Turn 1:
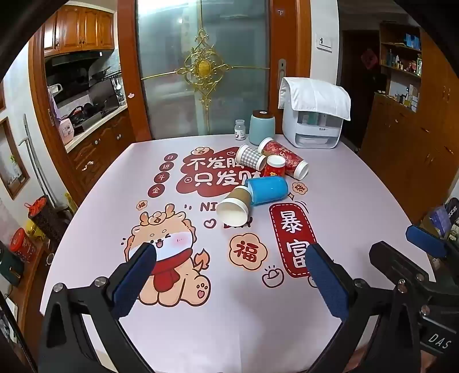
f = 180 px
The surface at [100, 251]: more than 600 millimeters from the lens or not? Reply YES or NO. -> NO
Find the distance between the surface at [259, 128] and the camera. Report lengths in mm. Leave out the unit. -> 669
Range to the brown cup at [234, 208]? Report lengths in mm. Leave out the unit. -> 396
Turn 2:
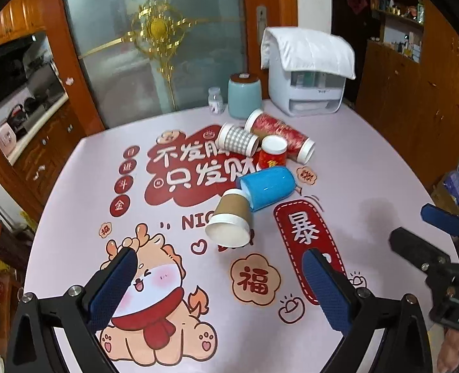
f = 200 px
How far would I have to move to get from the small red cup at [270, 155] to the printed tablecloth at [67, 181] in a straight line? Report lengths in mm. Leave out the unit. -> 613
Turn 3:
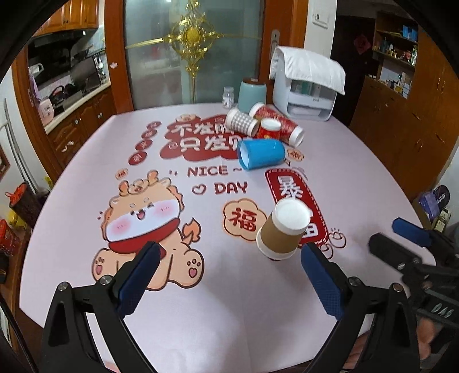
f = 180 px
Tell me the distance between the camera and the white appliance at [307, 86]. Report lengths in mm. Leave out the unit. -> 568
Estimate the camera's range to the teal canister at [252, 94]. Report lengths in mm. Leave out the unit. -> 583
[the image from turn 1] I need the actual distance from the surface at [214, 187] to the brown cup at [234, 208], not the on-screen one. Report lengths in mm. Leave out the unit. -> 153
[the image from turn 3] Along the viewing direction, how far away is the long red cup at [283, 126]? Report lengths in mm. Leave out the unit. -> 470
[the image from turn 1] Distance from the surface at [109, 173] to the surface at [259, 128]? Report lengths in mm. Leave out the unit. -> 655
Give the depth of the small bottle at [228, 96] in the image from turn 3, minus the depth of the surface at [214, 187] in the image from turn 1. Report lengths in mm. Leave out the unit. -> 122
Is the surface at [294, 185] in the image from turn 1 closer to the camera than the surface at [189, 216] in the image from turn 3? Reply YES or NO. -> NO
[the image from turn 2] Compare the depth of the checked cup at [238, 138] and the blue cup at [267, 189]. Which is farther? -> checked cup
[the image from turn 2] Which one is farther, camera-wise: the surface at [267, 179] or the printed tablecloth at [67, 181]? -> printed tablecloth at [67, 181]
